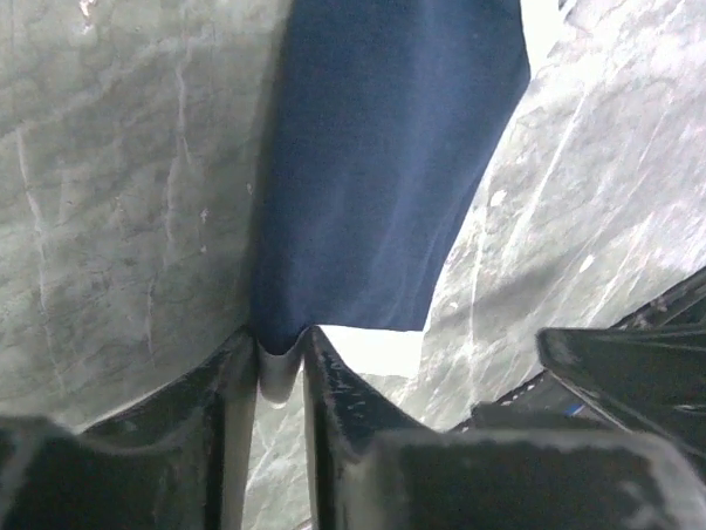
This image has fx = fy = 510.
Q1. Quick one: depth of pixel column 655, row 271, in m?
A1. roughly 0.353 m

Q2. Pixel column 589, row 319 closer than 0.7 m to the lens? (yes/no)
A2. yes

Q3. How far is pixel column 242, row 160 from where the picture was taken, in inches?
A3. roughly 4.8 in

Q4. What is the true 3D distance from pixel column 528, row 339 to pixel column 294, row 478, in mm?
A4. roughly 147 mm

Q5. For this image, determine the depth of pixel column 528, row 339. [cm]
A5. roughly 27.9 cm

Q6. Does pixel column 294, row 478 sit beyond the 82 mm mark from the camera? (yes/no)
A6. yes

